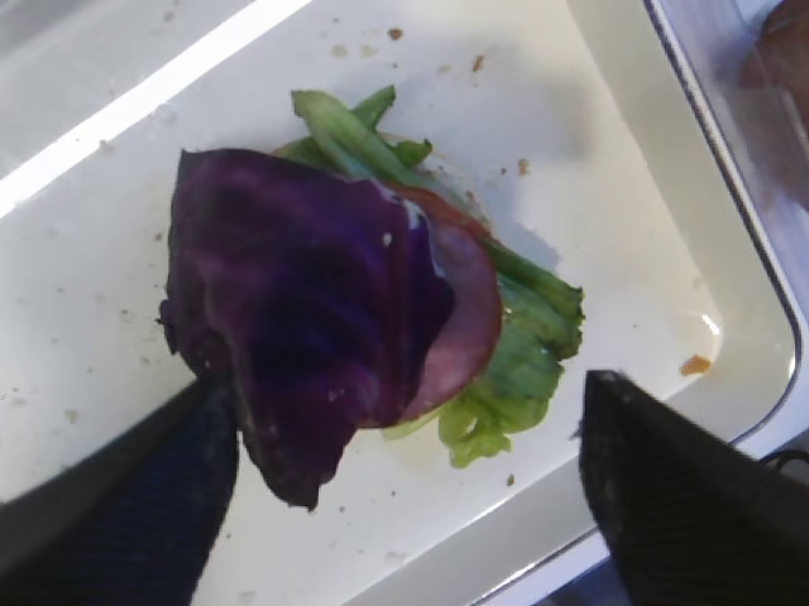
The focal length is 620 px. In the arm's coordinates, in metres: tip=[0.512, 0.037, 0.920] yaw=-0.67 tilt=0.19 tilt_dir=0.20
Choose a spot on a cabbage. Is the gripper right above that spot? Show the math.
Cabbage: pixel (305, 317)
Going straight down, the gripper lands at: (394, 364)
Error right in the image ~ -0.021 m
Error up in the image ~ 0.013 m
Image right, in the arm's axes = (cos(yaw), sin(yaw)) = (cos(-0.67), sin(-0.67)) = (0.784, -0.621)
Image up, in the arm's axes = (-sin(yaw), cos(yaw)) = (0.621, 0.784)
Move = error right * image right + error up * image up = -0.021 * (0.784, -0.621) + 0.013 * (0.621, 0.784) = (-0.008, 0.023) m
Goal = tip + move = (0.512, 0.037) + (-0.008, 0.023) = (0.504, 0.060) m
Distance to move = sqrt((-0.008)**2 + 0.023**2) = 0.024 m
Lined up (within 0.02 m)? 0.024 >= 0.02, so no
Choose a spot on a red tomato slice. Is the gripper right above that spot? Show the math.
Red tomato slice: pixel (462, 322)
Going straight down, the gripper lands at: (394, 364)
Error right in the image ~ 0.017 m
Error up in the image ~ 0.009 m
Image right, in the arm's axes = (cos(yaw), sin(yaw)) = (cos(-0.67), sin(-0.67)) = (0.784, -0.621)
Image up, in the arm's axes = (-sin(yaw), cos(yaw)) = (0.621, 0.784)
Move = error right * image right + error up * image up = 0.017 * (0.784, -0.621) + 0.009 * (0.621, 0.784) = (0.019, -0.004) m
Goal = tip + move = (0.512, 0.037) + (0.019, -0.004) = (0.531, 0.033) m
Distance to move = sqrt(0.019**2 + (-0.004)**2) = 0.019 m
Lined up (within 0.02 m)? 0.019 < 0.02, so yes
